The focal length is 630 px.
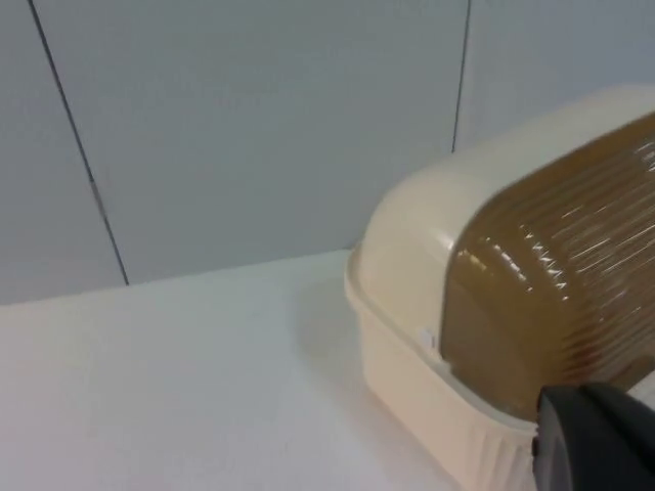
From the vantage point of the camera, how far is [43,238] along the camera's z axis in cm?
68.3

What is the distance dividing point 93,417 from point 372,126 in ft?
1.35

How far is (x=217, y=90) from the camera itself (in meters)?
0.62

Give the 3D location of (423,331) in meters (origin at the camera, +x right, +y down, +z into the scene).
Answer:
(0.071, 0.058, 0.487)

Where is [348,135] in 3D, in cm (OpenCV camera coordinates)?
(1.9, -13.4, 69.2)

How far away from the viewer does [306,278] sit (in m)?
0.75

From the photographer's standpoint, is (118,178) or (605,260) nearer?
(605,260)

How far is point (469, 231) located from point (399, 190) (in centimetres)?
8.1

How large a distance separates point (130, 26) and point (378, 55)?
23.9 cm

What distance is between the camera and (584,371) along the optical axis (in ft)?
1.43

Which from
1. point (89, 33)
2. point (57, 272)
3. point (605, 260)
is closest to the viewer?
point (605, 260)

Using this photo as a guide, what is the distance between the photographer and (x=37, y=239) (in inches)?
26.84

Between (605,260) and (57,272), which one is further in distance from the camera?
(57,272)

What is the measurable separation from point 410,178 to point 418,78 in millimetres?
211

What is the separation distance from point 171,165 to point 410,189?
0.29m

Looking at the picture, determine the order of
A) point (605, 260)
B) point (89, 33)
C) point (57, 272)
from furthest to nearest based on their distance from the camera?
point (57, 272), point (89, 33), point (605, 260)

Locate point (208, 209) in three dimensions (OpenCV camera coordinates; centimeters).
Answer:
(-13.9, -5.4, 70.9)

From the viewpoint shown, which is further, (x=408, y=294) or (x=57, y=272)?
(x=57, y=272)

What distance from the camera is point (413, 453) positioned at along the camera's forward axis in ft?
1.87

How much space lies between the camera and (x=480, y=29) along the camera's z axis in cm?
65.0

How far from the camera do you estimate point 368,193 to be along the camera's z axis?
0.75 metres

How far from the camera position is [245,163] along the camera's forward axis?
26.84 inches

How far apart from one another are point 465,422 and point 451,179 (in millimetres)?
177
